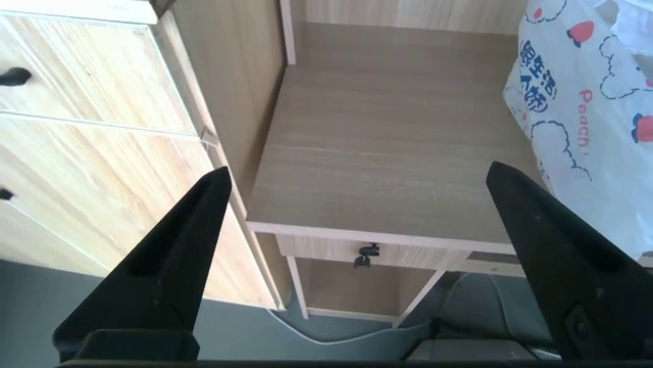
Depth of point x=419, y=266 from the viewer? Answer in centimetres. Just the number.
54.4
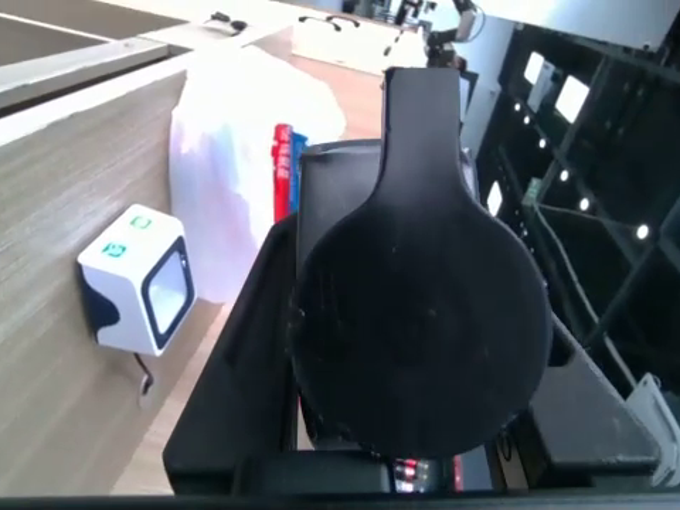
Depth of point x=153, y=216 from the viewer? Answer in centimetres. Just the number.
44.5
